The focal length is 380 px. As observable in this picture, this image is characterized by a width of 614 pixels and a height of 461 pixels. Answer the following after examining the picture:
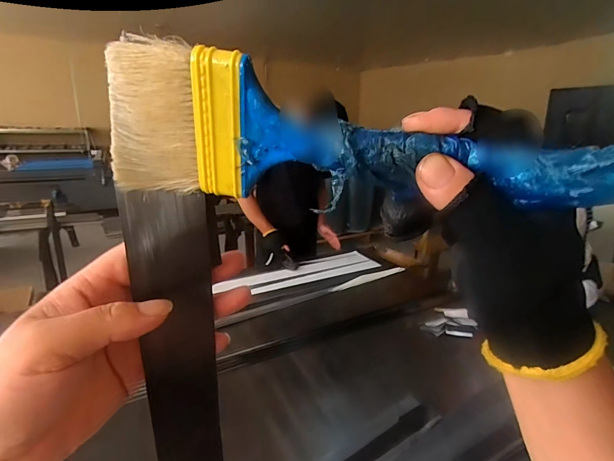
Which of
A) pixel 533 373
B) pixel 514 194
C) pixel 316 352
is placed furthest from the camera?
pixel 316 352

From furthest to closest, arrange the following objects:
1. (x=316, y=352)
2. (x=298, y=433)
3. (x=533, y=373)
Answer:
(x=316, y=352)
(x=298, y=433)
(x=533, y=373)

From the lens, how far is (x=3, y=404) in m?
0.169

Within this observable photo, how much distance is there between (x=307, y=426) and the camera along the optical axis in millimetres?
821

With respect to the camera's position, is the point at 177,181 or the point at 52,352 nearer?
the point at 52,352

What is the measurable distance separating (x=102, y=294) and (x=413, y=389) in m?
0.878

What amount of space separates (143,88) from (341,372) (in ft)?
3.106

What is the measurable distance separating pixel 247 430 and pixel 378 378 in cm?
35.8

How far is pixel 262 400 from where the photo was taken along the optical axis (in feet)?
2.897

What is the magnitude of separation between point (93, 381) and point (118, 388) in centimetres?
1.9

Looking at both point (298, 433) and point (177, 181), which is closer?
point (177, 181)

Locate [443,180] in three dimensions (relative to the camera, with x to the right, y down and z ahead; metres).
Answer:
(0.063, -0.023, 0.171)

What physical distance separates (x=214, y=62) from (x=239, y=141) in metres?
0.038

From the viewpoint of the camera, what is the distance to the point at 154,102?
19.6 centimetres

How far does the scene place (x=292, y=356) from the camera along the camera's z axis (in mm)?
1075

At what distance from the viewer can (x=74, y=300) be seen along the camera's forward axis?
204 mm

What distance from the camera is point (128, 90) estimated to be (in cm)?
19.8

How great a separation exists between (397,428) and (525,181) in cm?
80.3

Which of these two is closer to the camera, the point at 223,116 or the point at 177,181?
the point at 223,116

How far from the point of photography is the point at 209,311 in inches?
9.43

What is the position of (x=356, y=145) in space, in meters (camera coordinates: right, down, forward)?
(0.024, -0.042, 0.183)

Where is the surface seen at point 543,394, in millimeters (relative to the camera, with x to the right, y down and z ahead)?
(141, 97, 219)

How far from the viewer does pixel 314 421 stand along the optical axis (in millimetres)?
838
